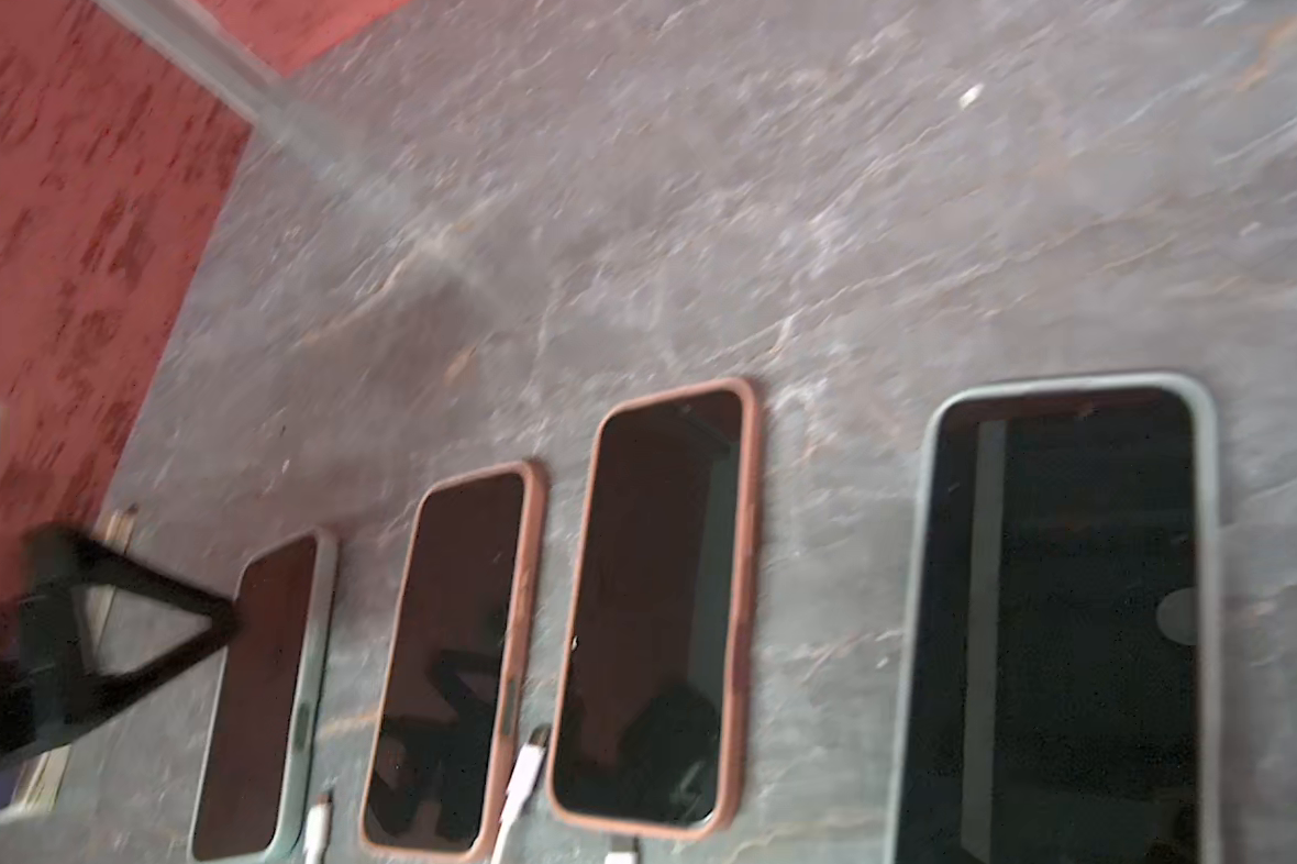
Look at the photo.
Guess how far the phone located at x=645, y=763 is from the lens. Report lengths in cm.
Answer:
The phone located at x=645, y=763 sits about 25.0 cm away.
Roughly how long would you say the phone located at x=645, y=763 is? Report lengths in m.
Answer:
Looks like 0.153 m.
